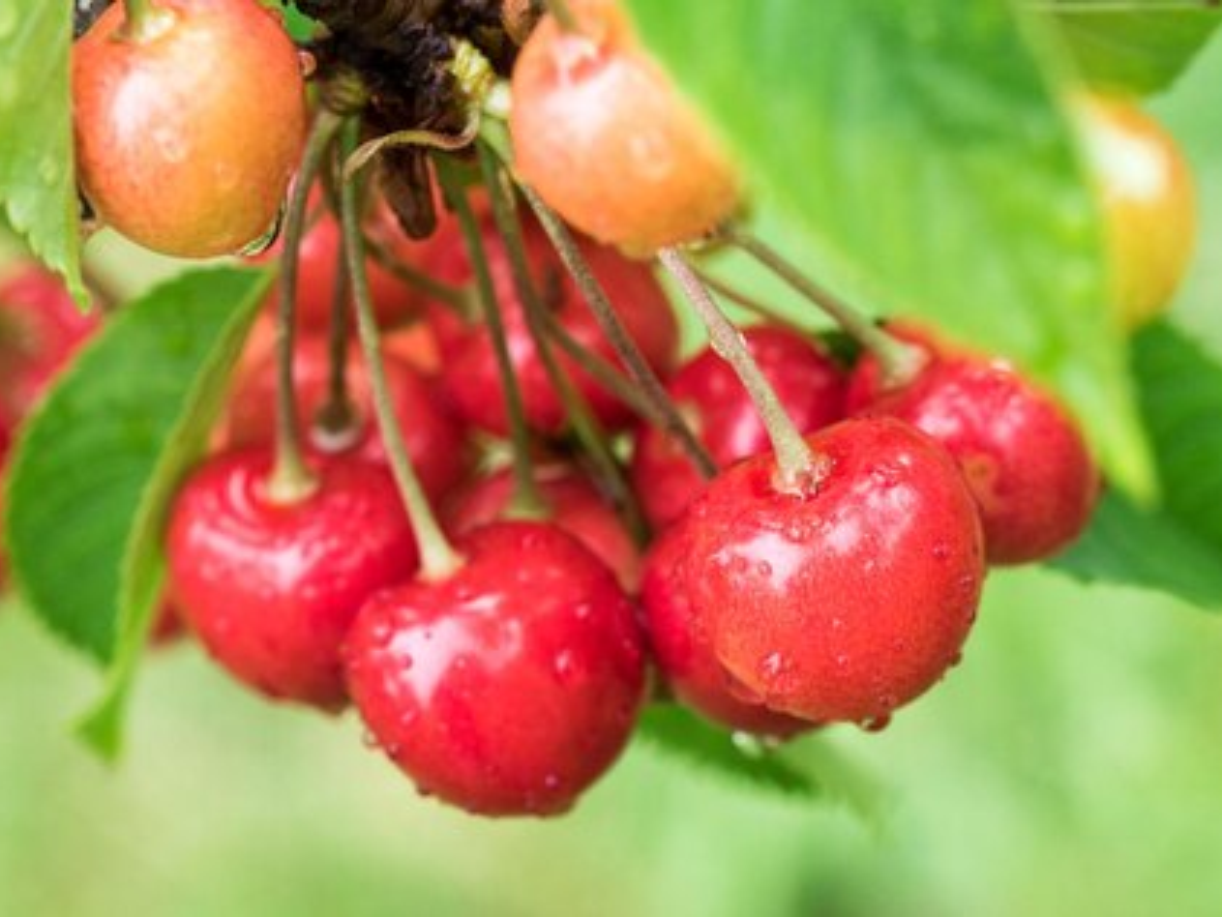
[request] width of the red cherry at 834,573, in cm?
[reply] 2.3 cm.
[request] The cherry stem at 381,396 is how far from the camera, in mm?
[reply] 262 mm.
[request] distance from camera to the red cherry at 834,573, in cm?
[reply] 23.3 cm.
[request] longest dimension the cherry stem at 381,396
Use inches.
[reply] 1.4 in.
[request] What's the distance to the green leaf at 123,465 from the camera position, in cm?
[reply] 30.6 cm.
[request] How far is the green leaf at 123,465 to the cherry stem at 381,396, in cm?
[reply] 5.1 cm.
